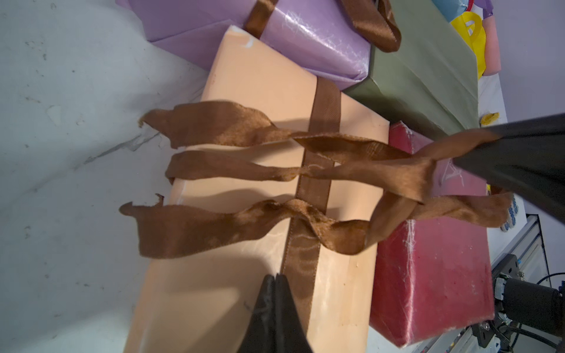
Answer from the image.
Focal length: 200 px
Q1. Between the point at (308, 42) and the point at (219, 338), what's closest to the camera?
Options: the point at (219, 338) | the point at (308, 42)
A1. the point at (219, 338)

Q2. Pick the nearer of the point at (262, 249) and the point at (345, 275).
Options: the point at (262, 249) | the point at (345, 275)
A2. the point at (262, 249)

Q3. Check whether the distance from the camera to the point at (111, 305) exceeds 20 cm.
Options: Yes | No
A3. No

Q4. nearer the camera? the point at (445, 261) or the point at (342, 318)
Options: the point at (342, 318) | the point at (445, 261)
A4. the point at (342, 318)

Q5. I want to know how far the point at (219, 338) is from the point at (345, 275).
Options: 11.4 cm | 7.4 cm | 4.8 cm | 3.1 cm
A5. 7.4 cm

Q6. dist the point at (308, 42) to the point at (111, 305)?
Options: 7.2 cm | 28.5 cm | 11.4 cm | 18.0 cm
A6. 18.0 cm

